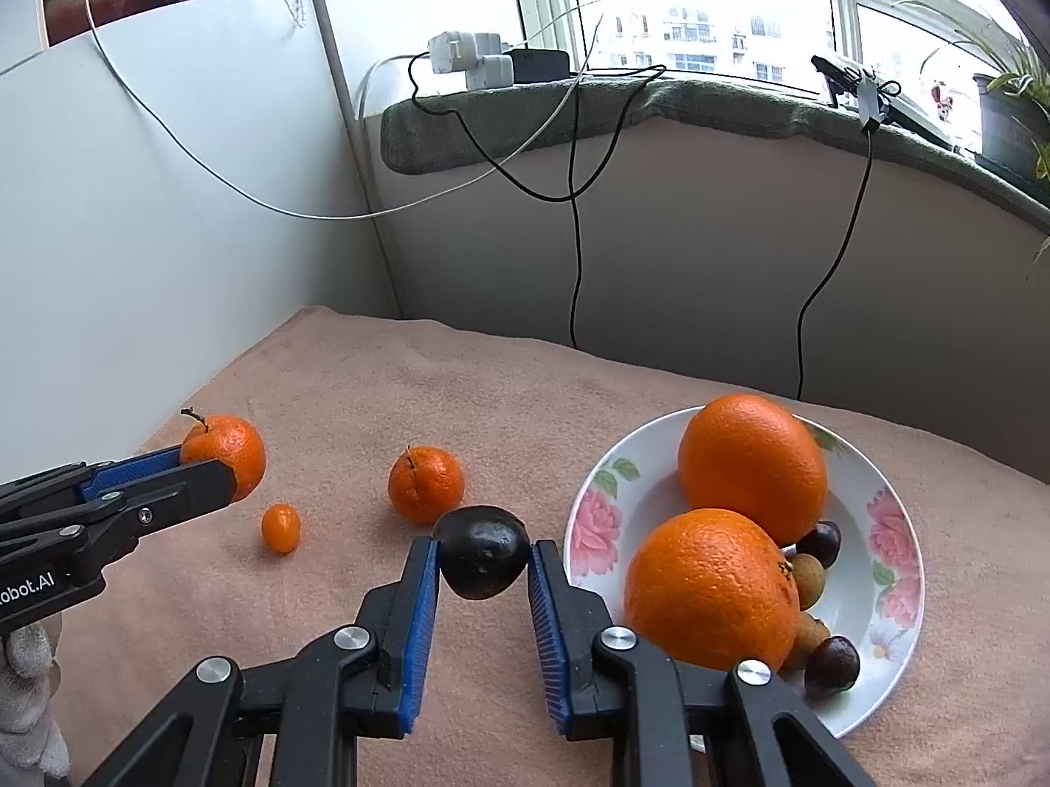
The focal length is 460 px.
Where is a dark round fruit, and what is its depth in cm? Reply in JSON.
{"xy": [482, 552], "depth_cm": 11.3}
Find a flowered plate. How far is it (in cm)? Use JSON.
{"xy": [593, 502], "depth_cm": 20.1}
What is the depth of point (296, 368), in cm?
38.5
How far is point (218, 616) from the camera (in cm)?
21.3
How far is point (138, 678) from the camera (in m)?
0.18
